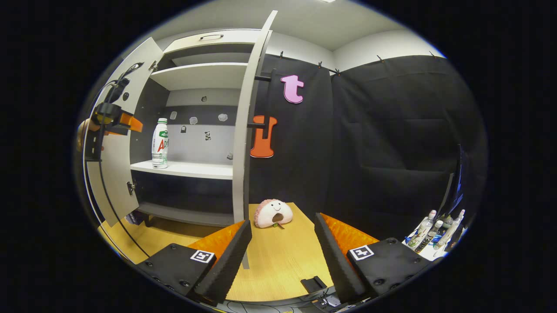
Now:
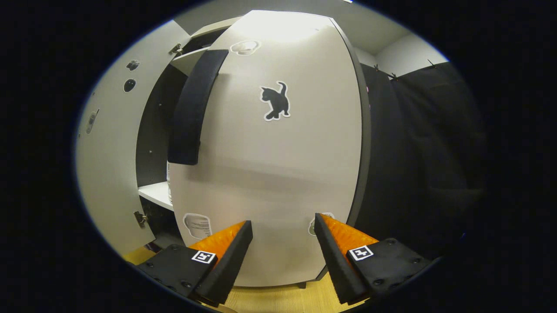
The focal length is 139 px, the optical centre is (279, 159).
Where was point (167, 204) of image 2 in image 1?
[151, 168]
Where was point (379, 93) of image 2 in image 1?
[314, 87]
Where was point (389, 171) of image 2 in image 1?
[319, 150]
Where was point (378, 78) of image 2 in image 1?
[318, 74]
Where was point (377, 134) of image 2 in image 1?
[306, 121]
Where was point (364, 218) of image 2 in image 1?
[301, 190]
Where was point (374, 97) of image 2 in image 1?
[307, 90]
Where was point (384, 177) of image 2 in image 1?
[315, 155]
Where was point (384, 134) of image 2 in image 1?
[313, 121]
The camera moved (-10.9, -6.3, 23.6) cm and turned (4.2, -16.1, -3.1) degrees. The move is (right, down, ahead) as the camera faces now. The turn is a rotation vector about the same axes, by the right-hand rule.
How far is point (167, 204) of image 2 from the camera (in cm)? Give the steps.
Same point in image 1: (151, 168)
Lens distortion: too large to triangulate
Depth ≈ 21.0 cm
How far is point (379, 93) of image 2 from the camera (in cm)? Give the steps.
Same point in image 1: (314, 87)
Lens distortion: too large to triangulate
Depth ≈ 70.9 cm
